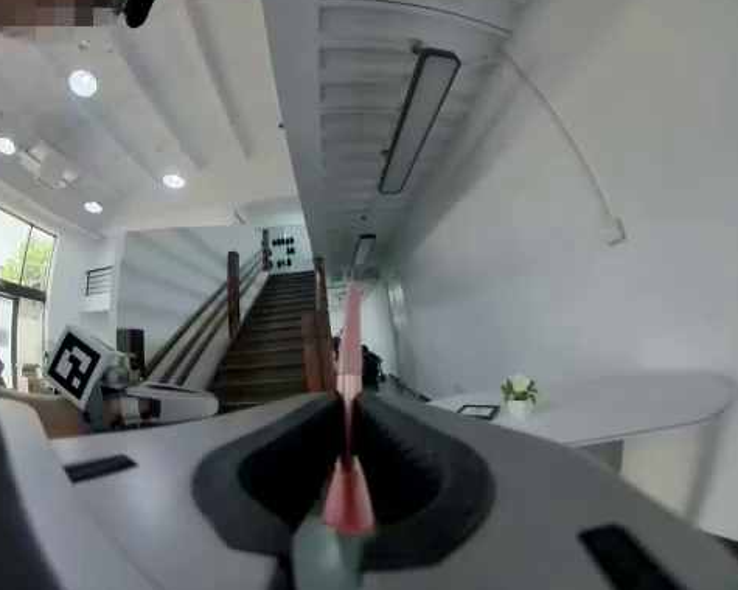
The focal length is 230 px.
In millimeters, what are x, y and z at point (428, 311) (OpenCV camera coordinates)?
(745, 210, 2929)

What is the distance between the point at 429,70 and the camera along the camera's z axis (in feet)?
2.73

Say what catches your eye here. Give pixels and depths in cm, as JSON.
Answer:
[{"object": "thin red strip", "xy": [348, 343], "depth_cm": 12.0}]

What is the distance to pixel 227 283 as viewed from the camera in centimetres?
304.7

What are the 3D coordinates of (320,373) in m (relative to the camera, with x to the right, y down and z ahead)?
(-0.284, 0.473, 1.357)

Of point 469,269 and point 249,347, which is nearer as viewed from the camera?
point 469,269

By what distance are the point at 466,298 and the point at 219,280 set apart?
3.09 m

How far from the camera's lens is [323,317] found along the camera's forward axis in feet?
4.63

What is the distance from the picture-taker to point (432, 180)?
2.31m

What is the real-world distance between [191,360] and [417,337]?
2834mm

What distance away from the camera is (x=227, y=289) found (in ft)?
10.00

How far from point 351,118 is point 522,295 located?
1.73 metres

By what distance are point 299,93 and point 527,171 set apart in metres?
1.40

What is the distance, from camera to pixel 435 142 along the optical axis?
184.8 centimetres

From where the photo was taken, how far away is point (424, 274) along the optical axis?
9.417 ft

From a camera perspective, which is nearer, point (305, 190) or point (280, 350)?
point (305, 190)

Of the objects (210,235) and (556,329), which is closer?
(556,329)

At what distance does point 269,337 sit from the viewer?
2961mm
